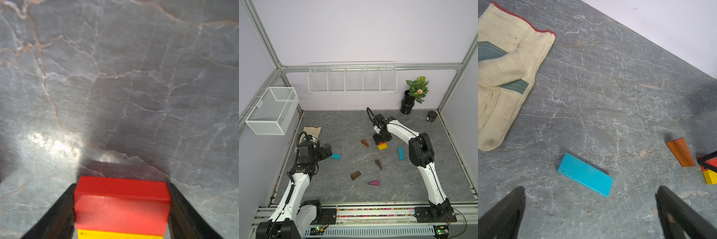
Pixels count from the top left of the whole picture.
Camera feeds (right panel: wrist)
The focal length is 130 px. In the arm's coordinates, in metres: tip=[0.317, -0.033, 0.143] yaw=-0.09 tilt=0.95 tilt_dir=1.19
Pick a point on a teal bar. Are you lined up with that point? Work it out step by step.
Teal bar: at (584, 174)
Where the gripper would land if lowered vertically: (556, 188)
Offset right in the image ≈ 0.041 m
Offset up in the image ≈ 0.018 m
Image right, in the arm's axes = (cos(yaw), sin(yaw)) = (cos(-0.09), sin(-0.09)) = (0.996, -0.090)
Image up, in the arm's axes = (-sin(yaw), cos(yaw)) = (0.090, 0.996)
Move = offset right × image right + offset up × image up = 0.041 × (0.996, -0.090) + 0.018 × (0.090, 0.996) = (0.042, 0.014) m
Target = tip + move = (0.317, -0.033) + (0.042, 0.014) = (0.359, -0.019) m
Length of the move = √(0.042² + 0.014²) = 0.044 m
Lined up (within 0.02 m)? 0.044 ≥ 0.02, so no
